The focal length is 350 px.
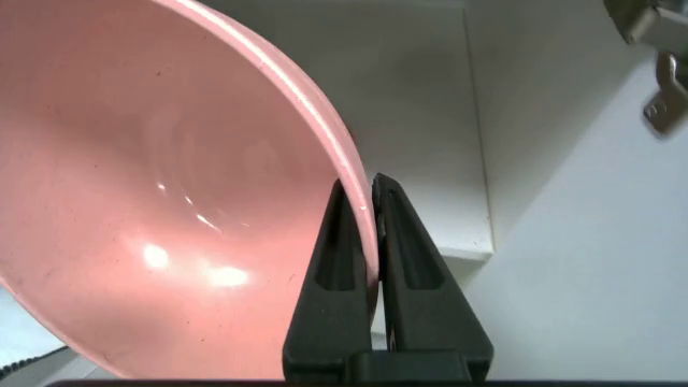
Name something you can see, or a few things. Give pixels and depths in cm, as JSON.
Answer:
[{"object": "bowl", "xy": [161, 194], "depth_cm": 15.0}]

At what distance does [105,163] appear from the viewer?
0.454 ft

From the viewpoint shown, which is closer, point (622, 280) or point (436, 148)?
point (622, 280)

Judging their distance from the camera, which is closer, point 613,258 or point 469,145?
point 613,258

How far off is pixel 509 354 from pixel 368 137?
25.4 cm

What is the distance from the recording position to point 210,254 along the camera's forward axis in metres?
0.156

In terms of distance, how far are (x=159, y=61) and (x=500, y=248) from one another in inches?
11.31

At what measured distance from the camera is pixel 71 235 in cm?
13.4

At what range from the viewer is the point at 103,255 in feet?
0.462

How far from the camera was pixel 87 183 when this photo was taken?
0.137 m

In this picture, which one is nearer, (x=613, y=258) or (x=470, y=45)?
(x=613, y=258)

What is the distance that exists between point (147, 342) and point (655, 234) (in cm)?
21.6

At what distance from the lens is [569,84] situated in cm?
20.9

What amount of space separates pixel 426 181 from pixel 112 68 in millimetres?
302

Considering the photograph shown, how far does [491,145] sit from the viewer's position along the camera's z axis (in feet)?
1.130

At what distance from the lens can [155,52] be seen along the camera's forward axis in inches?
4.50

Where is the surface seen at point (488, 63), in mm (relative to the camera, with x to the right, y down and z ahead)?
(156, -146, 378)

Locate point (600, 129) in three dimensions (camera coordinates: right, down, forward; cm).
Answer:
(13.2, -3.5, 17.8)
